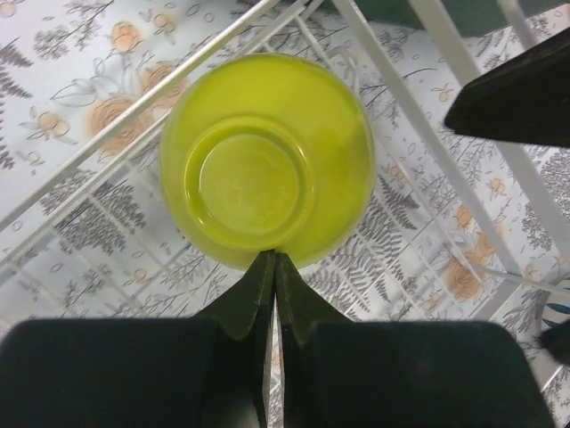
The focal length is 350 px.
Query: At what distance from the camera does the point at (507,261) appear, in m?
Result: 0.33 metres
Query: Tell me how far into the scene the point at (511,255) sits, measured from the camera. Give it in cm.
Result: 33 centimetres
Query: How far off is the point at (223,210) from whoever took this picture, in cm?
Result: 13 centimetres
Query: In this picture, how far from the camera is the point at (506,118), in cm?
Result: 9 centimetres
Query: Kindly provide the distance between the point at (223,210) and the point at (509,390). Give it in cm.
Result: 11 centimetres
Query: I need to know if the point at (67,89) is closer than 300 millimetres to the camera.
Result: Yes
